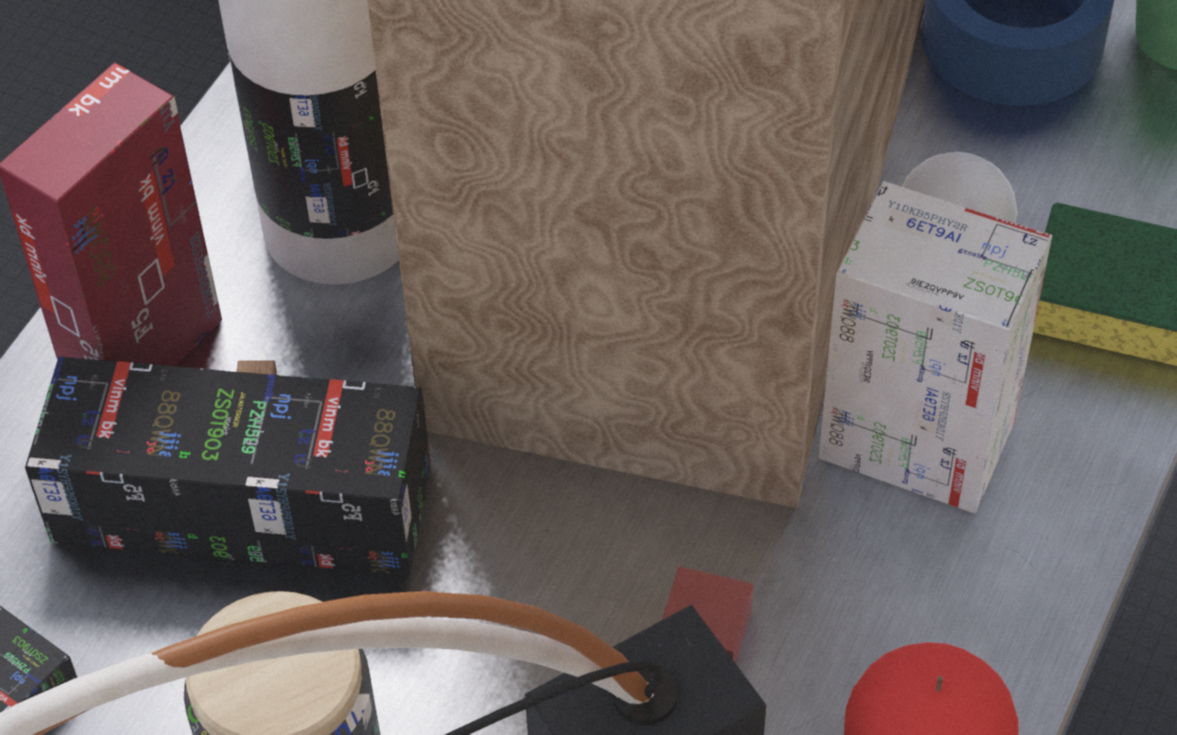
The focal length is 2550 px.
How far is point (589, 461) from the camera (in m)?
1.345
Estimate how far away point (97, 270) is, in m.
1.282
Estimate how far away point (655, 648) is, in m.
1.176
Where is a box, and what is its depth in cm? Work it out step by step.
Position in the image: (114, 226)
Edges: (21, 241), (197, 203)
Size in pixels = sqrt((197 - 21)^2 + (241 - 203)^2) = 180 px
Real size: about 9.6 cm
Distance = focal length * real size / size in pixels = 2550 * 9.6 / 180 = 136.0 cm
